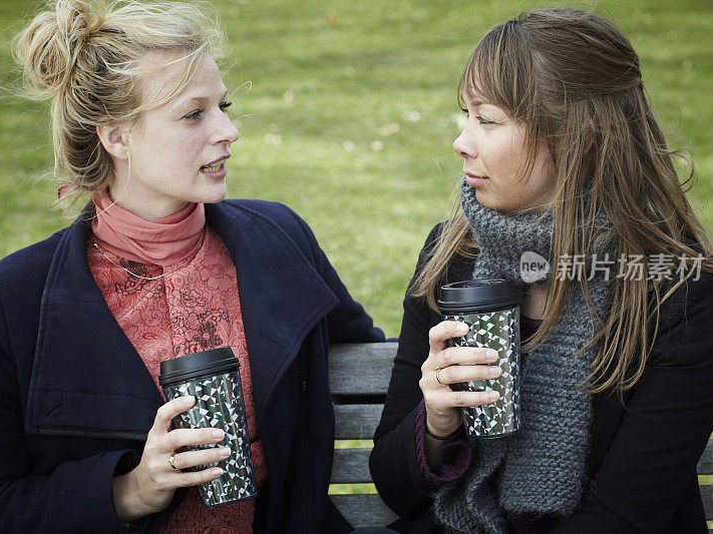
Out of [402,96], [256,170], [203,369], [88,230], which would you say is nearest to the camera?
[203,369]

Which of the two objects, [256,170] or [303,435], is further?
[256,170]

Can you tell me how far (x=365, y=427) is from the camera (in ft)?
9.47

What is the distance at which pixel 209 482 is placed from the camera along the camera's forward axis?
2148 millimetres

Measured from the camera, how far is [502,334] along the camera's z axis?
2.07 m

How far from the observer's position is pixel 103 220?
2605mm

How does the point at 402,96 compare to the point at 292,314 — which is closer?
the point at 292,314

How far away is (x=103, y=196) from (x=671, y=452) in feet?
5.97

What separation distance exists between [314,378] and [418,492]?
492 millimetres

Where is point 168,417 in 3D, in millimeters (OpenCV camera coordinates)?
(-463, 372, 2101)

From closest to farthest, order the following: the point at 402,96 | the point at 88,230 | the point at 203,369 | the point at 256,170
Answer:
the point at 203,369, the point at 88,230, the point at 256,170, the point at 402,96

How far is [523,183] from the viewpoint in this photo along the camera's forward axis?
7.79 feet

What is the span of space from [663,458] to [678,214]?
70 centimetres

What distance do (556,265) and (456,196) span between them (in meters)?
0.58

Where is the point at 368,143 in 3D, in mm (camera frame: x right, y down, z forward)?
(115, -1187, 8222)

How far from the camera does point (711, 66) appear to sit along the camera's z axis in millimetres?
9471

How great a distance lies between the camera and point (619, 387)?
2.33 metres

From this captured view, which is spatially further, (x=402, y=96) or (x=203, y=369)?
(x=402, y=96)

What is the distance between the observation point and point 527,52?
2347 millimetres

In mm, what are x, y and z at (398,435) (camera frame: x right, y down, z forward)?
(123, 491, 2493)

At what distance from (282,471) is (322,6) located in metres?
10.8

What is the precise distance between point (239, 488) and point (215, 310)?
2.04 ft

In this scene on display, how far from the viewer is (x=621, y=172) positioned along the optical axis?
2.39 metres
